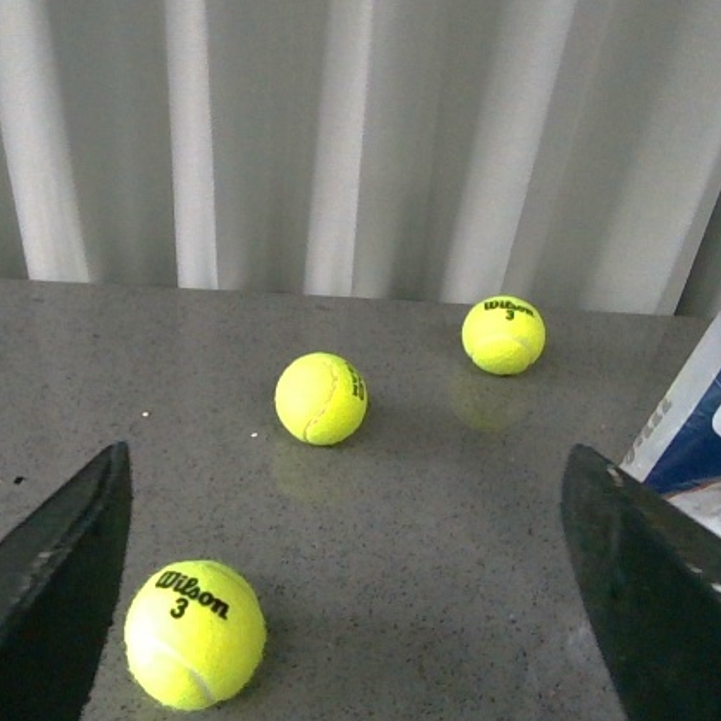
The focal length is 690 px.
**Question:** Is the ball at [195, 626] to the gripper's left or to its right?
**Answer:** left

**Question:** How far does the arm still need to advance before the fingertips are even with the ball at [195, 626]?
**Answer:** 0.126m

